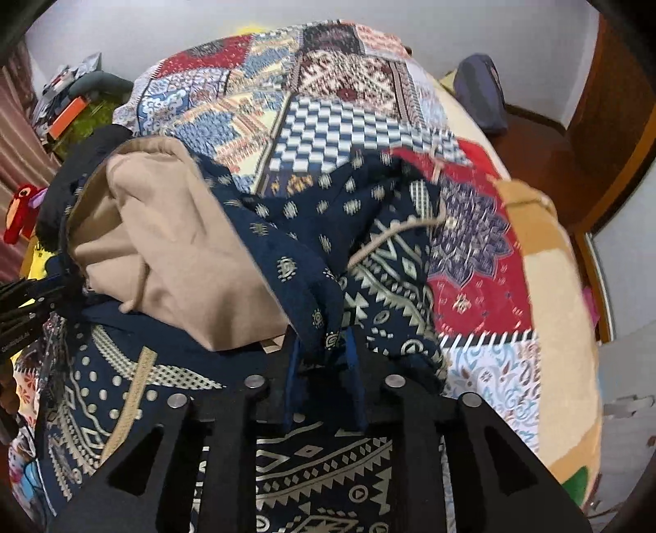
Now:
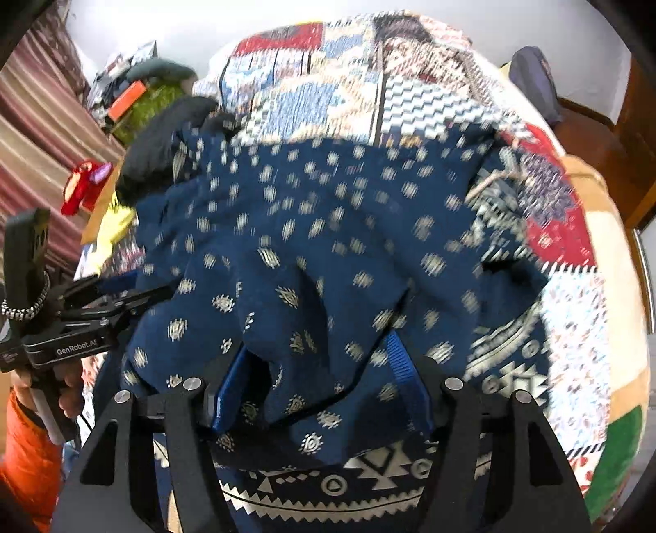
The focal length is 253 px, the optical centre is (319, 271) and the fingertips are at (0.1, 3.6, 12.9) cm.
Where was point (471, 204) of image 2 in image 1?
[354, 272]
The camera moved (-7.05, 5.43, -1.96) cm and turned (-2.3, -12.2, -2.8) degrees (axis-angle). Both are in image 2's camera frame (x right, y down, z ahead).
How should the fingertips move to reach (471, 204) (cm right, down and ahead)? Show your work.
Match in image 1: (354, 272)
Lens distortion: too large to triangulate
Depth: about 18.5 cm
Right of the camera: about 13.1 cm
Down from the camera: about -5.8 cm
From the fingertips = (right, down, depth) - fingertips = (13.1, -5.8, 18.5) - (0.1, 3.6, 12.9) = (13.0, -9.4, 5.6) cm
Between the fingers? no
